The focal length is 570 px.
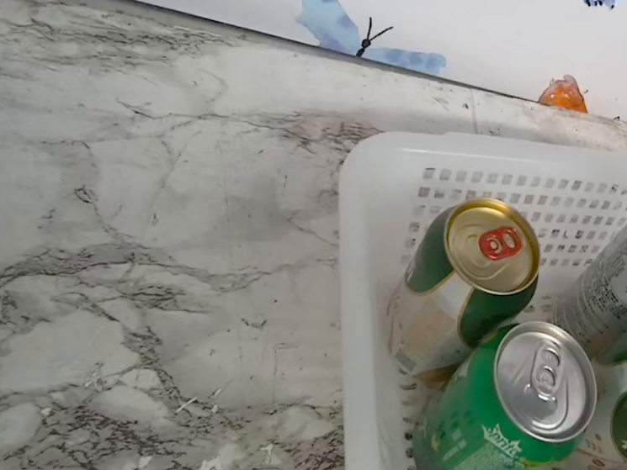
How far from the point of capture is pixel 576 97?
1.694 feet

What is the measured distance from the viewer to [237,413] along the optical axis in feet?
1.16

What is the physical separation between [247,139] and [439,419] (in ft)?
0.80

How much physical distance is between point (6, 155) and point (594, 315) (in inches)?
14.52

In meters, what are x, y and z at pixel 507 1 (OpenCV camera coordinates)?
(0.162, -0.189, 0.456)

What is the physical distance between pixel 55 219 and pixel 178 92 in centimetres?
11.6

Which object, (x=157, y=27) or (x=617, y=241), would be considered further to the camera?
(x=157, y=27)

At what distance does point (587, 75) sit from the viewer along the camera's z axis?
495 millimetres

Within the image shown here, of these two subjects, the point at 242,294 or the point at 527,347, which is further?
the point at 242,294

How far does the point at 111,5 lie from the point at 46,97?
93 millimetres

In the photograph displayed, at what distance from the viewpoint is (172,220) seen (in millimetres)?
410

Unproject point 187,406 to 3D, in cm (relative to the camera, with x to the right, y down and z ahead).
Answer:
(-6.0, 8.6, 35.4)

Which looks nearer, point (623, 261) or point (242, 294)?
point (623, 261)

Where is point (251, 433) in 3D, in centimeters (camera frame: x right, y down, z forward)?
(-2.8, 10.2, 34.8)

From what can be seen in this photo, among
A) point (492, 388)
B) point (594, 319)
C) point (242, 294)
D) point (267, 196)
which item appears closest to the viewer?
point (492, 388)

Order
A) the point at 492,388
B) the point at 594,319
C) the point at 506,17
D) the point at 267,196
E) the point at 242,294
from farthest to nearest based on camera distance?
the point at 506,17 > the point at 267,196 > the point at 242,294 > the point at 594,319 > the point at 492,388

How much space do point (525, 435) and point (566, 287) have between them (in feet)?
0.55

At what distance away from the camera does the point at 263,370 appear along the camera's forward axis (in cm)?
36.5

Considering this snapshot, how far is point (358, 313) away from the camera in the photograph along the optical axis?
0.27 meters

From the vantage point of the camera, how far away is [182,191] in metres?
0.42

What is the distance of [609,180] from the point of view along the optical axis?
343 mm

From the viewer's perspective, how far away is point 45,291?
15.03 inches

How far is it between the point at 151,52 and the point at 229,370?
239 millimetres
